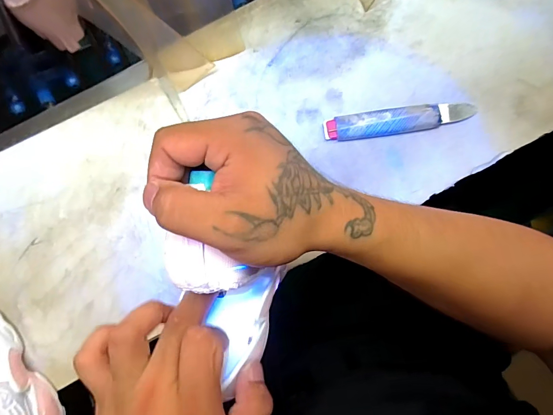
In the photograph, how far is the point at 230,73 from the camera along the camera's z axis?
41.1 centimetres

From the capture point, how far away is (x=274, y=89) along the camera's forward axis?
0.407 meters

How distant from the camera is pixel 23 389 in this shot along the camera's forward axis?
0.370 m

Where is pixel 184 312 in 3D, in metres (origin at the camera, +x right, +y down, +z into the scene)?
(-0.063, 0.073, 0.248)

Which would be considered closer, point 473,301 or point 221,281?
point 221,281

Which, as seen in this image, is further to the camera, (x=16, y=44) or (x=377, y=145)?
(x=16, y=44)

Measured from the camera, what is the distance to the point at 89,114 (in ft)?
1.378

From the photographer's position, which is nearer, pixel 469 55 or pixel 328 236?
pixel 328 236

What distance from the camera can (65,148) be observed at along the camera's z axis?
1.362 ft

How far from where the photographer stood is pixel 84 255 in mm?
408

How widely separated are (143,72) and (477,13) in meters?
0.391

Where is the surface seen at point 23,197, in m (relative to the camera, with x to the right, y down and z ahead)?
(-0.287, -0.011, 0.416)

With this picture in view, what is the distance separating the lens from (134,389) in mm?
223

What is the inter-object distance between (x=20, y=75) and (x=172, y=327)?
435mm

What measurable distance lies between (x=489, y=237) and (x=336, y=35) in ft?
0.932

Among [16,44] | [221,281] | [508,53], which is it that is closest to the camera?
[221,281]

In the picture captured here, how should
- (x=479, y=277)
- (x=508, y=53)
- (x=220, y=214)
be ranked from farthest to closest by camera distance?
(x=508, y=53), (x=479, y=277), (x=220, y=214)

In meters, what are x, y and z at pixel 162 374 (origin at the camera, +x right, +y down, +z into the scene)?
(-0.071, 0.105, 0.225)

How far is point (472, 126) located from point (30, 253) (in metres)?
0.516

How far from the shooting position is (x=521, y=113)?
38.1cm

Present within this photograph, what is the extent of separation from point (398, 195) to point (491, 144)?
12.0cm

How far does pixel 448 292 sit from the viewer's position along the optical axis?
24.8cm

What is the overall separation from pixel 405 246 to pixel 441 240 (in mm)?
29
